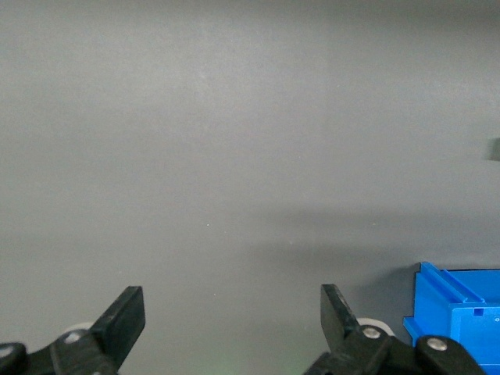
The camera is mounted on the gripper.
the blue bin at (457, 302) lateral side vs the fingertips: right
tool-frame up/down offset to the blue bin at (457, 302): 127 mm down
